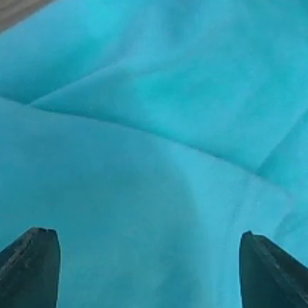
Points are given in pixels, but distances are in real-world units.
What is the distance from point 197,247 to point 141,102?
56mm

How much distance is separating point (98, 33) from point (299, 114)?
0.082 metres

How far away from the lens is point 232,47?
0.198m

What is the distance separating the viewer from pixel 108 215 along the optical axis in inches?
7.49

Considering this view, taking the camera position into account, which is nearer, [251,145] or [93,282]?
[93,282]

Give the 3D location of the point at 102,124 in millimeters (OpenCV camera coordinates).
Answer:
(-18, -10, 191)

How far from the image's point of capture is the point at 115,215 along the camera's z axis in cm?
19.1

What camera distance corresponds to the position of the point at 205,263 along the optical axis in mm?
200

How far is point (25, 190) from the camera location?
0.607ft

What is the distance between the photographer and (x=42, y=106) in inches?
7.52

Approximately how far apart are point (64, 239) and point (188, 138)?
5.7 centimetres

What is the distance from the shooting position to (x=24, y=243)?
131 mm

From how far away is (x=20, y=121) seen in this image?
18.7 cm

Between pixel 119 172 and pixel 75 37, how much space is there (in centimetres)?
4.9

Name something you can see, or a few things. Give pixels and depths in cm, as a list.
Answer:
- turquoise cloth (272, 50): 20.0 cm

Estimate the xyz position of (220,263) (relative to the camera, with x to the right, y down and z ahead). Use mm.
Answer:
(24, 41, 203)
